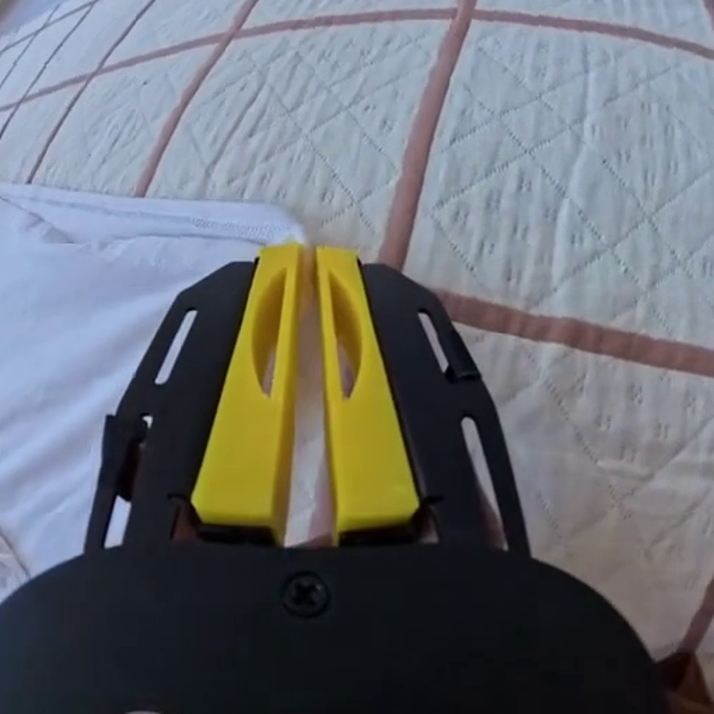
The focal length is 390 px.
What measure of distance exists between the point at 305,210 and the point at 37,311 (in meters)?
0.226

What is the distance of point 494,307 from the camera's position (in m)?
0.160

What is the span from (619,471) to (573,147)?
147 mm

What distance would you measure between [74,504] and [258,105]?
0.280 metres

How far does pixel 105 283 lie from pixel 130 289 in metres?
0.026

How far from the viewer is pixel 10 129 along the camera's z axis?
31.3cm

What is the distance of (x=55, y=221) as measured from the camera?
0.245 m

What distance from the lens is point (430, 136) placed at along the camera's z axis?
0.177m

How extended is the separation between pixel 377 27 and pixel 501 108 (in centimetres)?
10.9

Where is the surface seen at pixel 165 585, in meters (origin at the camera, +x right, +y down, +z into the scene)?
(-0.026, 0.033, 0.047)

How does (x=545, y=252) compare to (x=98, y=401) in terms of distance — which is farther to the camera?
(x=98, y=401)

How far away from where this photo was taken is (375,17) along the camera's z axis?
0.653ft

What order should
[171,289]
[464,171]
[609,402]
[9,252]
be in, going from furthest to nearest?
[9,252] > [171,289] > [464,171] > [609,402]

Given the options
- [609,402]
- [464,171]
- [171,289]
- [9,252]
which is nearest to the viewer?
[609,402]

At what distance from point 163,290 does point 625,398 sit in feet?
0.774

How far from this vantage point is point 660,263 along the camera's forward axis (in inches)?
5.60

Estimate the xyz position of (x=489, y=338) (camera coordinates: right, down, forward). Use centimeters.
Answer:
(5.5, -0.7, 15.9)

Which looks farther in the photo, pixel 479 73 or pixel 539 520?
pixel 479 73

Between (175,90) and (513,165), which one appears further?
(175,90)

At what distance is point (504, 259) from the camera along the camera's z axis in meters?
0.161

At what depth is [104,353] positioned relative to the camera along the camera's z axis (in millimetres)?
209

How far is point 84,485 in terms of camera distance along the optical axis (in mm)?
199

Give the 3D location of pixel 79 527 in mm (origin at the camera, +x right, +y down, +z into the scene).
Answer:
(-168, 113, 196)
